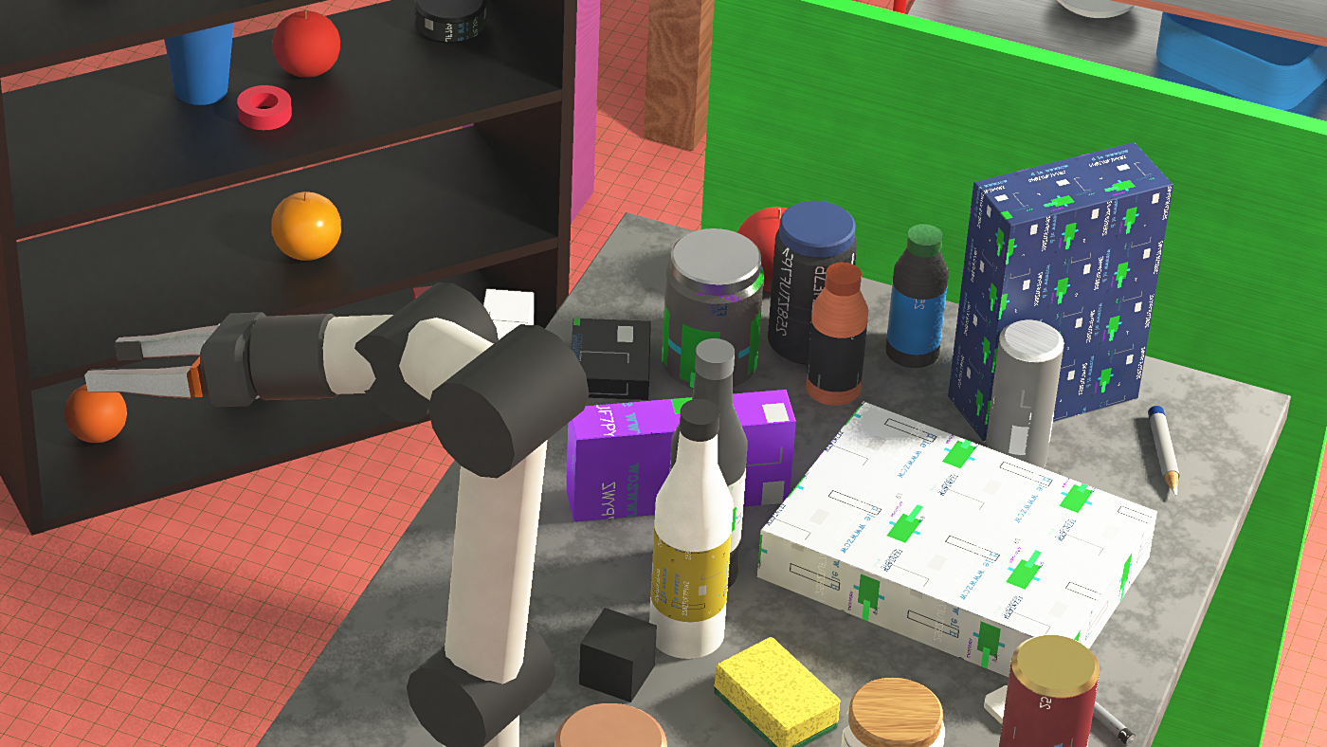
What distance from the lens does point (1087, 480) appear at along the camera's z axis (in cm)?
296.3

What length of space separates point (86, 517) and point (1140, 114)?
1496 mm

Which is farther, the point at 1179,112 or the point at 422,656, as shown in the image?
the point at 1179,112

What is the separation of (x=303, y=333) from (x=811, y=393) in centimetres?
60.2

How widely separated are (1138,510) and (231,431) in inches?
65.57

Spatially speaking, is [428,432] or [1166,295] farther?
[428,432]

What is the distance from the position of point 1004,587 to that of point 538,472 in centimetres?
54.3

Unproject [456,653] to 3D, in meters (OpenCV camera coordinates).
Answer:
(-0.147, 0.198, 2.494)

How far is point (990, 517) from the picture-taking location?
2843mm

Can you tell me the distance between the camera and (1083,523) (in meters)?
2.842

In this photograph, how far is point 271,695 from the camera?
3.936 meters

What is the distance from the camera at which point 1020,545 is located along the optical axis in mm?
2819

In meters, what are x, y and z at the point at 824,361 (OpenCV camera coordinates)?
(0.137, -0.010, 2.997)

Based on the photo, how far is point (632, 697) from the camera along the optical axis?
2739mm

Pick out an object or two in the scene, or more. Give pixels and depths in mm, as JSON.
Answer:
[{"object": "bottle", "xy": [837, 337], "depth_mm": 2977}]

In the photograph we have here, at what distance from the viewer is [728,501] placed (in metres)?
2.703

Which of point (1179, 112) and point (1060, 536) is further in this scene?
point (1179, 112)

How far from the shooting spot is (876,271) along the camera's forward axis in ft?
11.375
